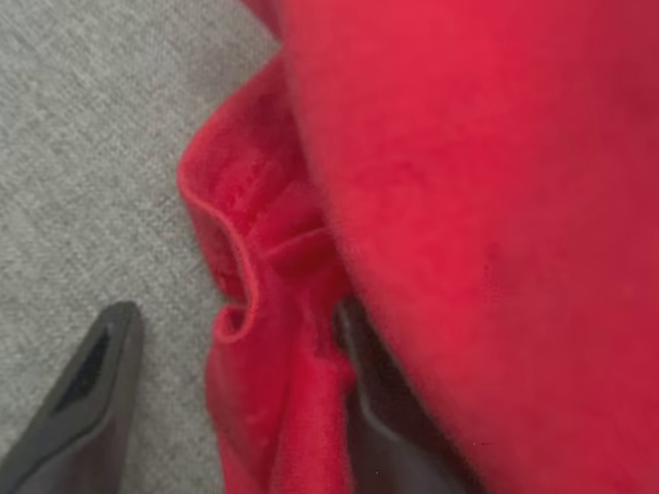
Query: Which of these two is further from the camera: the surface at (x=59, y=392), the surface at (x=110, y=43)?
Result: the surface at (x=110, y=43)
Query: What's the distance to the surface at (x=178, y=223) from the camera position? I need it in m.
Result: about 0.108 m
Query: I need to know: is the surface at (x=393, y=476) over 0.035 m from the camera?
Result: yep
